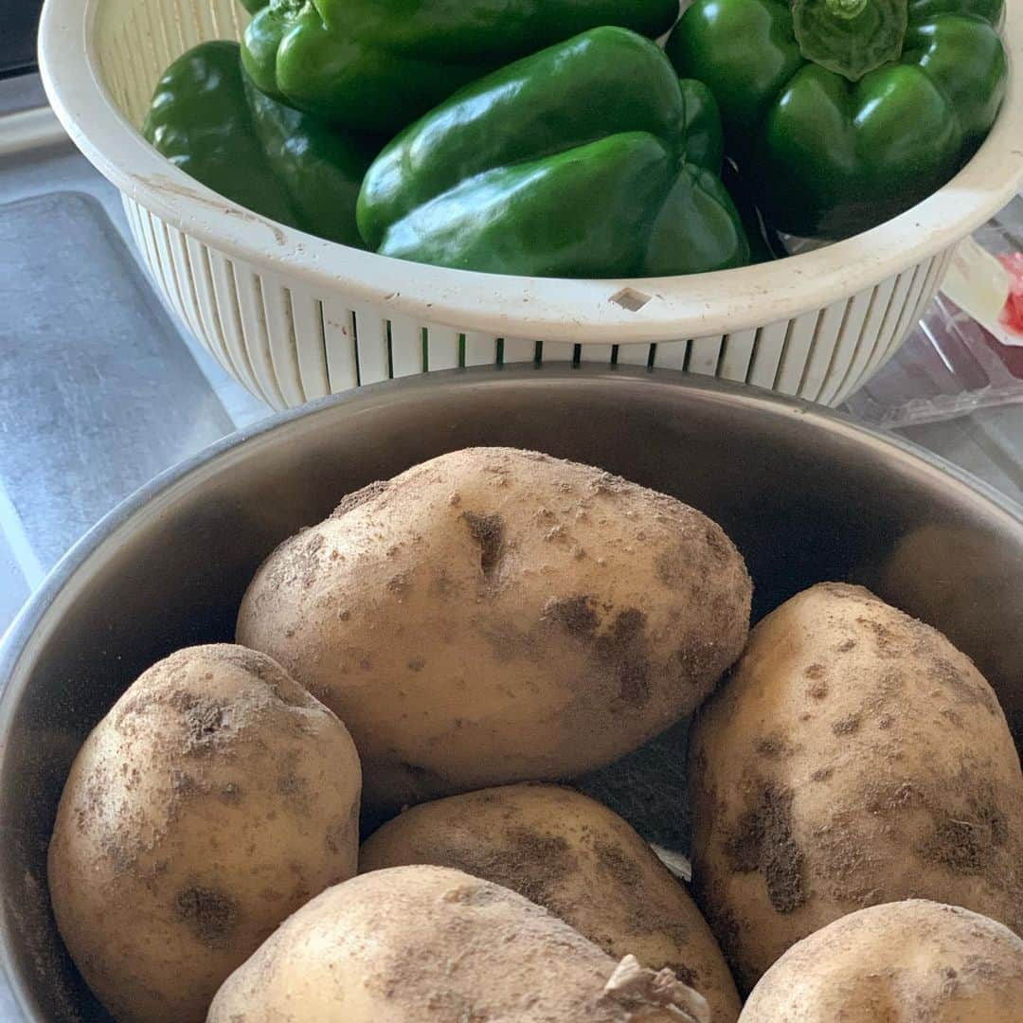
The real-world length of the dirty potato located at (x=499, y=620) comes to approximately 11.3 cm.
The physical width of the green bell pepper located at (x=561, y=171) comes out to 6.2 cm.
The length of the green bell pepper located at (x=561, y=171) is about 9.6 cm.
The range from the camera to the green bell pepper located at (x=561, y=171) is 47.1 cm.
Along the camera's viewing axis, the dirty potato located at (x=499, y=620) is 39.7 cm out.
